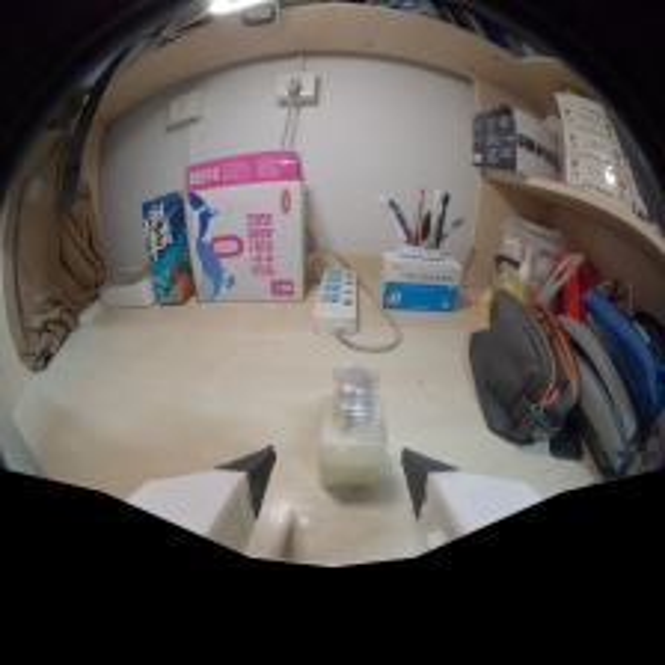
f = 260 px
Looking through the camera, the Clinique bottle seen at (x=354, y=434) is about 16cm away.
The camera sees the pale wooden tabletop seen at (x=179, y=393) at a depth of 28cm.
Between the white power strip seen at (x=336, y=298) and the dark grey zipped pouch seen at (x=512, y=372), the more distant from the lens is the white power strip.
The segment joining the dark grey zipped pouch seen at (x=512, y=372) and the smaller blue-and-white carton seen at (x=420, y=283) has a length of 25cm.
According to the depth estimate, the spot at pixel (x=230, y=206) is 38cm from the camera.
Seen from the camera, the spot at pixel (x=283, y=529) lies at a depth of 16cm.
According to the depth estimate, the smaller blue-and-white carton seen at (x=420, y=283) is 44cm from the camera.
